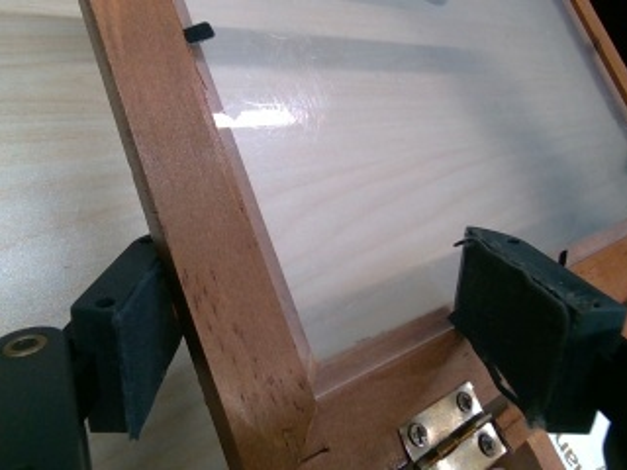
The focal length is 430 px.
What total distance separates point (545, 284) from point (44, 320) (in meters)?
0.113

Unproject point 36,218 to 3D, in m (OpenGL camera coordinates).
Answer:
(-0.078, 0.005, -0.114)

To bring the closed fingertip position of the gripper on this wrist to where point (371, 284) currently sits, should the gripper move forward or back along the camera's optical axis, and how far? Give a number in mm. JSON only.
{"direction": "forward", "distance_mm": 48}

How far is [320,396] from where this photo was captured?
0.235 feet

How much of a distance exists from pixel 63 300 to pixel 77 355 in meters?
0.054

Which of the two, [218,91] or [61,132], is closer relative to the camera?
[61,132]

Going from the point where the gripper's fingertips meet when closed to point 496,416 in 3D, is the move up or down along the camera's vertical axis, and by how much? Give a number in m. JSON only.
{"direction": "down", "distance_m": 0.027}

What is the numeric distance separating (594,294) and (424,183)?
0.464ft

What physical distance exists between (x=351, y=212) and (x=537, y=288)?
105mm

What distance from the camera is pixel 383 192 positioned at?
0.190 meters

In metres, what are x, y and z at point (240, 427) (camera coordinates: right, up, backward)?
(-0.011, -0.030, -0.064)

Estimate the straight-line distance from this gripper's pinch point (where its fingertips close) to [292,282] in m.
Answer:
0.033

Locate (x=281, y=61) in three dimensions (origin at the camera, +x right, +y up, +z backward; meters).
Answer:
(-0.015, 0.080, -0.196)

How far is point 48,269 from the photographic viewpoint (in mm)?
110

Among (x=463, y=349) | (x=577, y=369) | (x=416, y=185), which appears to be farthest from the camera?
(x=416, y=185)

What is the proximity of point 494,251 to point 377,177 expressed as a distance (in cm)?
11.0

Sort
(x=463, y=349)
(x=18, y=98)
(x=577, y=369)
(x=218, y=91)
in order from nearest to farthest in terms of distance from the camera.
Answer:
(x=577, y=369), (x=463, y=349), (x=18, y=98), (x=218, y=91)

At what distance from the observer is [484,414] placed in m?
0.082

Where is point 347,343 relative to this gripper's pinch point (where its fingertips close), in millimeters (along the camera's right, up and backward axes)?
(8, -29, -28)

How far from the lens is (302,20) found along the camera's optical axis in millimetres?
220

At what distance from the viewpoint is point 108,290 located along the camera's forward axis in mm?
66

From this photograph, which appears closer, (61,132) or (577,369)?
(577,369)

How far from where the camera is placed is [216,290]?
0.242 ft

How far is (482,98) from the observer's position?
27.8cm

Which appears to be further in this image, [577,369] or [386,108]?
[386,108]

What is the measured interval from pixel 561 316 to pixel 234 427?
5.4cm

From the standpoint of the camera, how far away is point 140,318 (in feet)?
0.224
